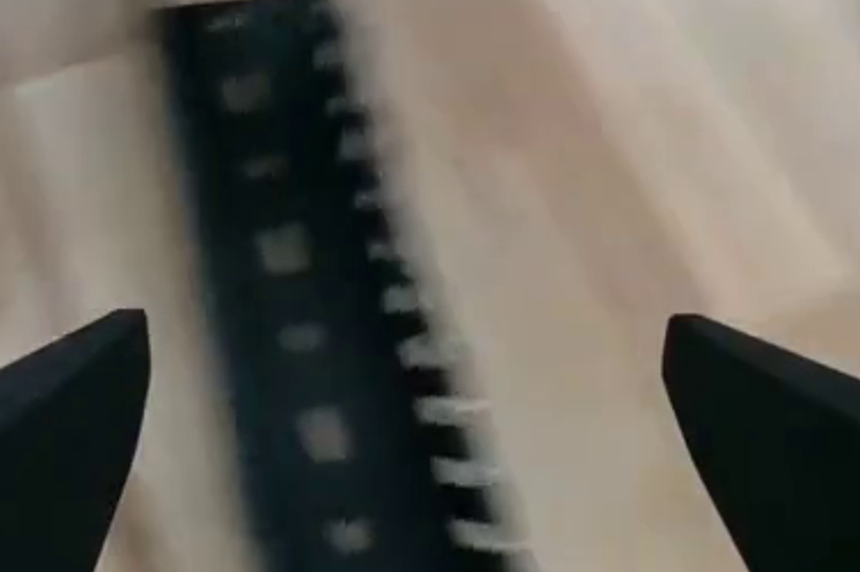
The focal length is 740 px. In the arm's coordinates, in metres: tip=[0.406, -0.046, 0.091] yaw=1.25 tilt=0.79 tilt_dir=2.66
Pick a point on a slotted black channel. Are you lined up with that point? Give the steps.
Slotted black channel: pixel (362, 472)
Spot straight below the gripper: (339, 438)
Gap right in the image ≈ 0.006 m
Gap up in the image ≈ -0.008 m
Image right, in the arm's axes = (cos(yaw), sin(yaw)) = (cos(1.25), sin(1.25)) = (0.315, 0.949)
Image up, in the arm's axes = (-sin(yaw), cos(yaw)) = (-0.949, 0.315)
Move = gap right · image right + gap up · image up = 0.006 · (0.315, 0.949) + (-0.008) · (-0.949, 0.315) = (0.009, 0.003) m
Target = tip + move = (0.406, -0.046) + (0.009, 0.003) = (0.415, -0.043) m
Distance to move = √(0.009² + 0.003²) = 0.009 m
Lined up (within 0.02 m)? 0.009 < 0.02, so yes
